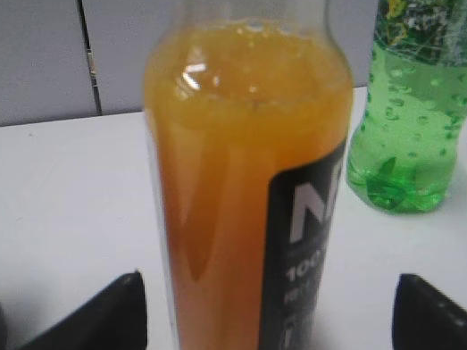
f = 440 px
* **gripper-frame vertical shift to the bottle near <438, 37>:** up by 6.7 cm
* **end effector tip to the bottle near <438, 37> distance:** 15.1 cm
